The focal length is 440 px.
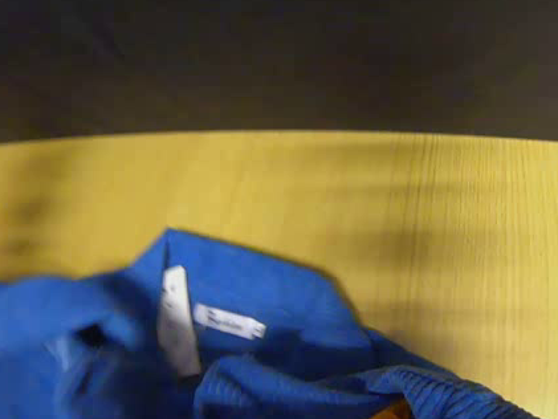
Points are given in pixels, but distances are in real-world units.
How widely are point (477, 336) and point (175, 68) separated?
12.16 inches

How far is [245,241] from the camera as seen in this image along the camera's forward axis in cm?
32.1

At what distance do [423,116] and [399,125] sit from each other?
0.95 inches

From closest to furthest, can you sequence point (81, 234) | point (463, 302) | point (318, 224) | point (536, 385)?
point (536, 385)
point (463, 302)
point (318, 224)
point (81, 234)

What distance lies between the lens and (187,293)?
0.977ft

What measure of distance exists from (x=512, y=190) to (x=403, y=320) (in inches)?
5.24

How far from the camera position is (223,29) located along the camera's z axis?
0.26m

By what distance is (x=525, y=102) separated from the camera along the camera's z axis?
9.91 inches

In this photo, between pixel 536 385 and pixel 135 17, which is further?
pixel 135 17

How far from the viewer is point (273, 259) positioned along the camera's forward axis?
281 millimetres

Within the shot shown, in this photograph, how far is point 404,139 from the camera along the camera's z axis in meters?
0.32

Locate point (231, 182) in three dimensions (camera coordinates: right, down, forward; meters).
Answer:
(-0.041, -0.026, 0.358)

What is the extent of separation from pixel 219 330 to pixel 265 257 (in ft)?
0.21

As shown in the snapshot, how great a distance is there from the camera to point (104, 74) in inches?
13.38

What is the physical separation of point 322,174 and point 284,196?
36mm

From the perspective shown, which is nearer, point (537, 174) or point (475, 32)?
point (475, 32)

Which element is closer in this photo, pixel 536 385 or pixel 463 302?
pixel 536 385

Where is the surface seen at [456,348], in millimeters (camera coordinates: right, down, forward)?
(104, 97, 228)

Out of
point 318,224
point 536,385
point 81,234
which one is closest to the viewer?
point 536,385

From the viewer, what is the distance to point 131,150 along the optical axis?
432mm

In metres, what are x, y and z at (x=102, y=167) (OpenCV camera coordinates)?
(-0.197, -0.051, 0.436)

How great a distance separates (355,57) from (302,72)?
43 mm

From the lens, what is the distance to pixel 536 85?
0.760 ft
